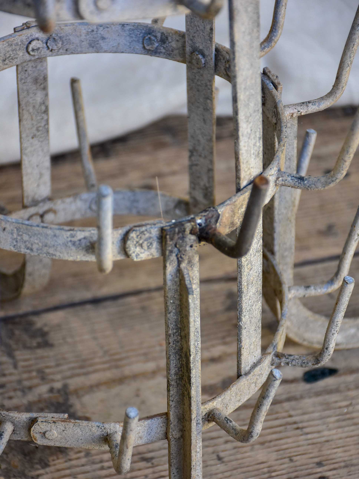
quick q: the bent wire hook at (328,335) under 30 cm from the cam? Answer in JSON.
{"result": false}

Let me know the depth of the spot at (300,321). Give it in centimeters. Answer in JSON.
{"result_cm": 93.8}

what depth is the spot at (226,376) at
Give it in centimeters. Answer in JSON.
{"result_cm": 93.7}

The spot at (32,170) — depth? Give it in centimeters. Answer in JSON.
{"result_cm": 94.4}

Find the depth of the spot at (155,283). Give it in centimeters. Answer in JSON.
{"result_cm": 106.6}

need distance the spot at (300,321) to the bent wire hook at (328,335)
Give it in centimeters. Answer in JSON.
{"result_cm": 18.6}

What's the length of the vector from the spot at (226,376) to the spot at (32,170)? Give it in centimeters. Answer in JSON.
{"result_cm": 29.0}

